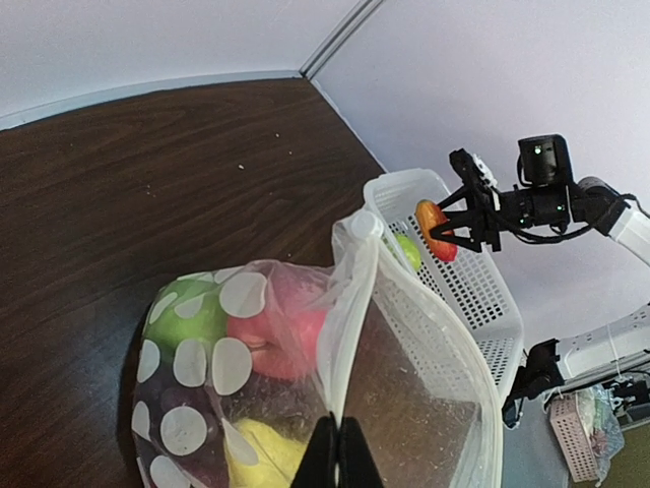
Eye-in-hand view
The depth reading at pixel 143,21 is 302mm.
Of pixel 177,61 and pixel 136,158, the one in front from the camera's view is pixel 136,158.
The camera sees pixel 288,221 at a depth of 448mm.
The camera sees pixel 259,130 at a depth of 494mm.
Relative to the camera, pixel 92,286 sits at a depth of 253mm.
